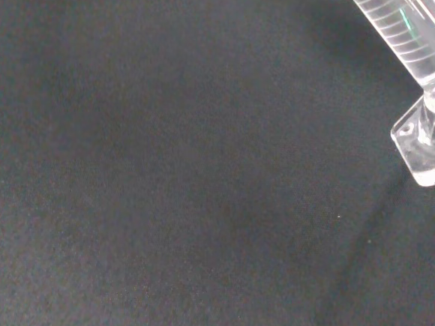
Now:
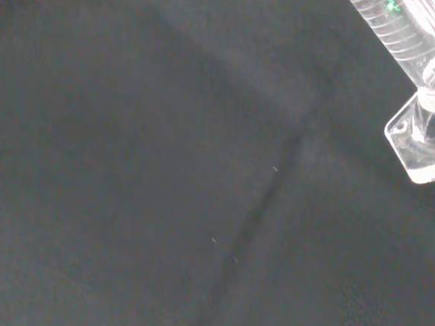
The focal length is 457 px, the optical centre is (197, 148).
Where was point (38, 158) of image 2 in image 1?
[135, 125]
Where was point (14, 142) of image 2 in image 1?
[111, 109]
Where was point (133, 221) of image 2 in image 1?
[238, 193]
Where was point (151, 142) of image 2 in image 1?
[257, 104]
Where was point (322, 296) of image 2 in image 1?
out of view
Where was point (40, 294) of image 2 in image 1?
[139, 270]
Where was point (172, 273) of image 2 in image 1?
[286, 255]
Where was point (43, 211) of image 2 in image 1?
[140, 181]
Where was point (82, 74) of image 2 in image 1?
[178, 35]
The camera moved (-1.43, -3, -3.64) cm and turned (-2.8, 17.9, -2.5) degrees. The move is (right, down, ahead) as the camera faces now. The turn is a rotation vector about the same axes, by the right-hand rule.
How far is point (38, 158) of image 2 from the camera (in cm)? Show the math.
Same point in image 1: (135, 125)
Lens distortion: small
Corrected for the turn = (135, 125) rotated by (2.8, -17.9, 2.5) degrees = (-21, 93)
Shift in y = 93 - 158 = -65 px
Pixels from centre = 93 - 148 = -55 px
Depth = (focal length × move down - pixels from centre × move ahead) / shift = (457 × (-3) - (-55) × (-3.64)) / (-65) = (-1371 - 200.2) / (-65) = -1571.2 / (-65) = 24.2 cm
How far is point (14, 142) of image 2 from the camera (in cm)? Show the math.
Same point in image 1: (111, 109)
Lens distortion: small
Corrected for the turn = (111, 109) rotated by (2.8, -17.9, 2.5) degrees = (-50, 73)
Shift in y = 73 - 142 = -69 px
Pixels from centre = 73 - 148 = -75 px
Depth = (focal length × move down - pixels from centre × move ahead) / shift = (457 × (-3) - (-75) × (-3.64)) / (-69) = (-1371 - 273) / (-69) = -1644 / (-69) = 23.8 cm
